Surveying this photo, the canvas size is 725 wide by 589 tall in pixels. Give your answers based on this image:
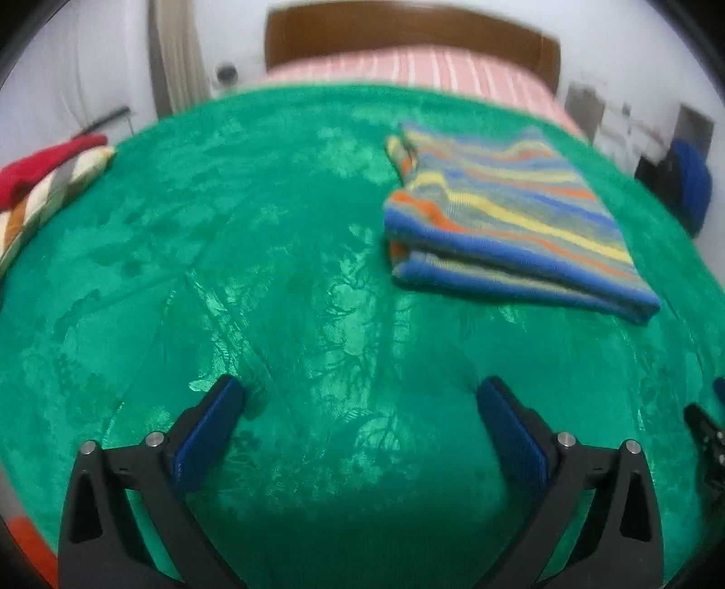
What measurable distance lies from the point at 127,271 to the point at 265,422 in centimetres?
14.0

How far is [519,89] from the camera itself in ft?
3.040

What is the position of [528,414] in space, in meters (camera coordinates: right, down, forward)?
(0.053, 0.036, 0.073)

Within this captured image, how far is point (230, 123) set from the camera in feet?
1.208

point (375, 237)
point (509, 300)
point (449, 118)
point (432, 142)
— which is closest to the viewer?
point (509, 300)

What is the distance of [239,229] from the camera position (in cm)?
16.1

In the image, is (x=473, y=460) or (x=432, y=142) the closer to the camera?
(x=473, y=460)

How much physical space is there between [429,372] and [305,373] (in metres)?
0.048

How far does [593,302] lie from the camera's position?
12.1 centimetres

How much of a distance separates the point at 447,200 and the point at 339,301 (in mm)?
86

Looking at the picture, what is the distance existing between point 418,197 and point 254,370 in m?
0.118

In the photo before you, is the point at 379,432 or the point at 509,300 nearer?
the point at 379,432

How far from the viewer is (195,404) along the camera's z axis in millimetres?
89

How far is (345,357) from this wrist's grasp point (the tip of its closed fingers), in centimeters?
2.7

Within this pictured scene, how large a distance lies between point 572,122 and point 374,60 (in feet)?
3.492

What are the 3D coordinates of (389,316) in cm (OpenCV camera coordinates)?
(1.2, 0.7, 12.2)

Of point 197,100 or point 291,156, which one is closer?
point 291,156

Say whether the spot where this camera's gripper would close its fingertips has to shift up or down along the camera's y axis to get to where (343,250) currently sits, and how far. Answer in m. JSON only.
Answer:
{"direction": "up", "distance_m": 0.061}

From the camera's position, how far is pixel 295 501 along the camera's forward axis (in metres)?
0.071

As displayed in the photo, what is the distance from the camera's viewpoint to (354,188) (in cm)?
19.6

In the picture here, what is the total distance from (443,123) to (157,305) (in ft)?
1.493

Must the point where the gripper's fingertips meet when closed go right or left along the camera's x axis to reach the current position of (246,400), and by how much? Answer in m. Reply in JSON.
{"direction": "left", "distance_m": 0.042}

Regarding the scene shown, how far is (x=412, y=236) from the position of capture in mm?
126

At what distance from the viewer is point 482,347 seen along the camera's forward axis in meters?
0.112

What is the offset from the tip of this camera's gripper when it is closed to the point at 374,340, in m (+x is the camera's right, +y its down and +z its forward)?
(0.005, -0.019, -0.017)

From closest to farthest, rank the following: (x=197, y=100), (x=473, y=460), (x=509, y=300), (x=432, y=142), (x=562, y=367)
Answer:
(x=473, y=460)
(x=562, y=367)
(x=509, y=300)
(x=432, y=142)
(x=197, y=100)

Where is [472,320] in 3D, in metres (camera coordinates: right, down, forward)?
(0.051, 0.009, 0.121)
